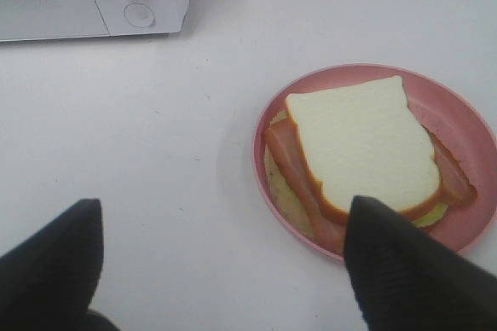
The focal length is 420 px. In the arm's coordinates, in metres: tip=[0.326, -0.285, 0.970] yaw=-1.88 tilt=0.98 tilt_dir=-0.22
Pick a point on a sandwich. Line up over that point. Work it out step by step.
Sandwich: at (361, 142)
Going straight down, the gripper lands: below the image
Gap right in the image ~ 0.098 m
Gap up in the image ~ 0.148 m
Image right, in the arm's axes = (cos(yaw), sin(yaw)) = (cos(-1.88), sin(-1.88)) = (-0.304, -0.953)
Image up, in the arm's axes = (-sin(yaw), cos(yaw)) = (0.953, -0.304)
Move = gap right * image right + gap up * image up = 0.098 * (-0.304, -0.953) + 0.148 * (0.953, -0.304) = (0.111, -0.138) m
Target = tip + move = (0.326, -0.285) + (0.111, -0.138) = (0.437, -0.423) m
Distance to move = sqrt(0.111**2 + (-0.138)**2) = 0.177 m
Lined up before the move (within 0.02 m)? 0.177 >= 0.02, so no
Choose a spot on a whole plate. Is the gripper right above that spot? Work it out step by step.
Whole plate: at (463, 113)
Going straight down, the gripper lands: below the image
Gap right in the image ~ 0.197 m
Gap up in the image ~ 0.184 m
Image right, in the arm's axes = (cos(yaw), sin(yaw)) = (cos(-1.88), sin(-1.88)) = (-0.304, -0.953)
Image up, in the arm's axes = (-sin(yaw), cos(yaw)) = (0.953, -0.304)
Move = gap right * image right + gap up * image up = 0.197 * (-0.304, -0.953) + 0.184 * (0.953, -0.304) = (0.115, -0.244) m
Target = tip + move = (0.326, -0.285) + (0.115, -0.244) = (0.441, -0.529) m
Distance to move = sqrt(0.115**2 + (-0.244)**2) = 0.270 m
Lined up (within 0.02 m)? 0.270 >= 0.02, so no
